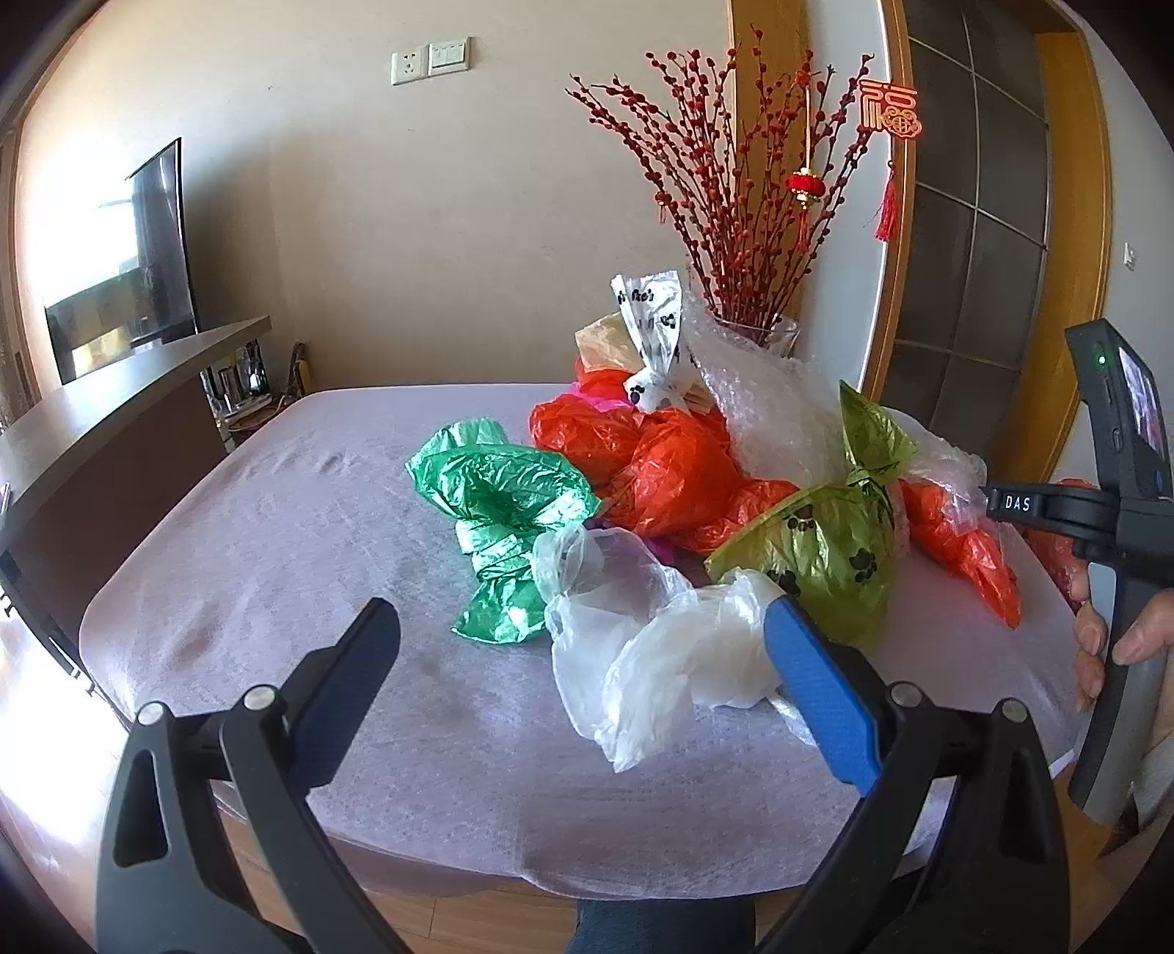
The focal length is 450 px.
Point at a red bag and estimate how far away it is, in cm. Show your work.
Position in the image: (596, 442)
Edges: (530, 429), (633, 452)
Apparent size = sqrt((633 - 530)^2 + (452 - 429)^2) = 106 px
True size: about 5.1 cm
Depth = focal length * true size / apparent size = 450 * 5.1 / 106 = 21.7 cm
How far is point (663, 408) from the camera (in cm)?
22.1
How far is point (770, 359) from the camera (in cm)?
27.6
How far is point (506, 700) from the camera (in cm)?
16.3
